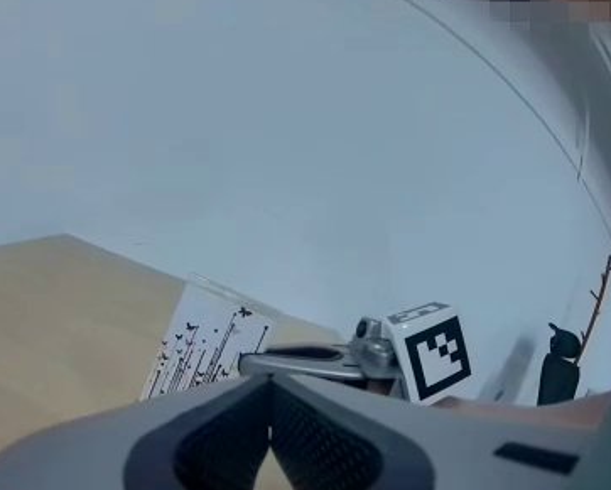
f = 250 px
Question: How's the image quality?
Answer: Slightly soft, with a cool bluish tint

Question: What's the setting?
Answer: A light wooden surface by a pale wall

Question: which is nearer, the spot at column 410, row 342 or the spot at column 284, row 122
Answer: the spot at column 410, row 342

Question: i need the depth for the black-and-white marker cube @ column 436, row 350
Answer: 18.6 cm

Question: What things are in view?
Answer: A patterned white card, a marker cube, a metal tool, a dark figure, a thin twig and gripper fingers

